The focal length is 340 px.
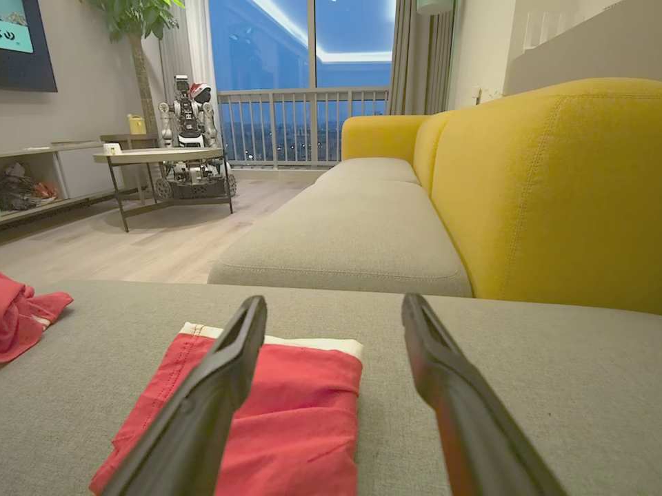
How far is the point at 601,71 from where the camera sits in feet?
2.583

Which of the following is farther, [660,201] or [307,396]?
[660,201]

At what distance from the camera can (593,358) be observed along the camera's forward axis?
341mm

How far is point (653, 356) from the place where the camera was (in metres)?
0.346

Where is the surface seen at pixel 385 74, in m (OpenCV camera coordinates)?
(0.509, -1.608, 3.142)

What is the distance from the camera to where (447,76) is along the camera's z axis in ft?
9.332

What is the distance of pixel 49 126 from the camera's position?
223.5 centimetres

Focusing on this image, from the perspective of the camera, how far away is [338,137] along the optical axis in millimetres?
3397

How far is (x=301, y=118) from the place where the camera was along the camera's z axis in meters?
3.422

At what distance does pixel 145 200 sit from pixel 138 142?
1.488 feet

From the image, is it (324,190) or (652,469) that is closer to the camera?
(652,469)

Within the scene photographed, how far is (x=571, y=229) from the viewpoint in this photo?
0.494 m

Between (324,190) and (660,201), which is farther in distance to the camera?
(324,190)

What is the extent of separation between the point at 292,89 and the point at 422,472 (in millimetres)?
3574

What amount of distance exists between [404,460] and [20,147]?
9.293 feet

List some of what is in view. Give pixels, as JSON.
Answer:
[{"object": "window", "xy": [267, 76]}]

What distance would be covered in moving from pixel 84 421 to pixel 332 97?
342.3cm

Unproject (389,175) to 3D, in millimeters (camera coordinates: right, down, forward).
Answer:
(278, -344, 1624)
